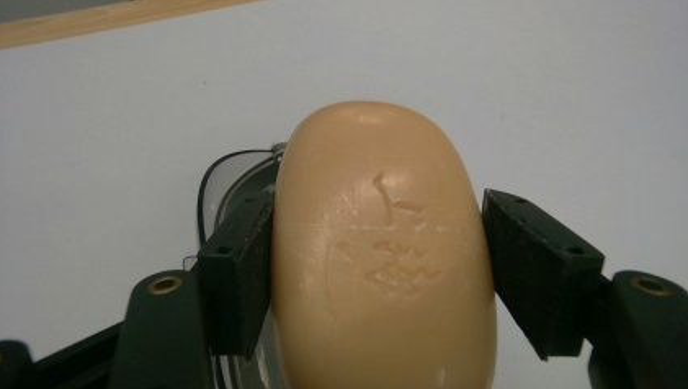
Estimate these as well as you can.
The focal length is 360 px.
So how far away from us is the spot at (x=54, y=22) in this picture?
~11.9 in
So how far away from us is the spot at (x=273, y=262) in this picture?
~3.4 in
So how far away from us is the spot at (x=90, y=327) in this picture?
~6.6 in
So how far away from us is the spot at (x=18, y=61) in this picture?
~10.4 in
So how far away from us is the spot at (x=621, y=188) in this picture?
~8.6 in
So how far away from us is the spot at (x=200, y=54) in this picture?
~10.8 in
